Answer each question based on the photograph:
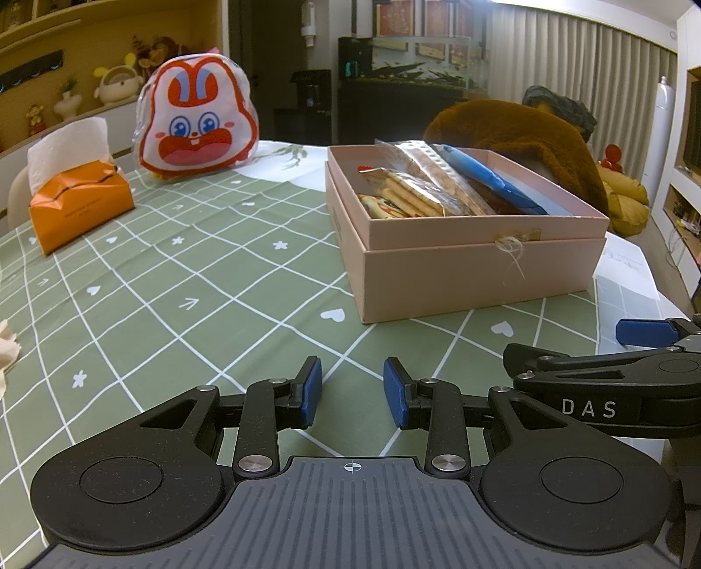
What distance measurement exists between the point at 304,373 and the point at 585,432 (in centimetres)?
10.3

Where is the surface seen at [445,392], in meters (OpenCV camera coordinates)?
(0.029, 0.032, 0.095)

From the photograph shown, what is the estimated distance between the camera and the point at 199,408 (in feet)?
0.259

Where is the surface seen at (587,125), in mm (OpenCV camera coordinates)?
(1644, -1143, 1626)

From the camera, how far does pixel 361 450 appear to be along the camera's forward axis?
0.135m

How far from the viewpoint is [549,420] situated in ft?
0.235

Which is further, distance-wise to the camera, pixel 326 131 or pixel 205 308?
pixel 326 131

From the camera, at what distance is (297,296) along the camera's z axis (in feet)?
0.746

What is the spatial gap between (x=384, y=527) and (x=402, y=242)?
147mm

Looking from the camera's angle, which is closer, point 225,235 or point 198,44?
point 225,235

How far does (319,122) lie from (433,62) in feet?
3.097

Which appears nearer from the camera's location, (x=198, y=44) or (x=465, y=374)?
(x=465, y=374)

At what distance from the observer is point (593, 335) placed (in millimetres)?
189

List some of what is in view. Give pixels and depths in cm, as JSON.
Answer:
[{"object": "orange tissue box", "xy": [79, 206], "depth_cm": 30.6}, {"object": "rabbit-faced bag", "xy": [197, 121], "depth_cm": 42.8}]

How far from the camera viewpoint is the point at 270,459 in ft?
0.204

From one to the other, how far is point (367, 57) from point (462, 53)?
2.261 ft

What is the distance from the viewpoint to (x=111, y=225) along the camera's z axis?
33.9cm

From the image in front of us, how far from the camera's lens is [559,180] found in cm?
52.8
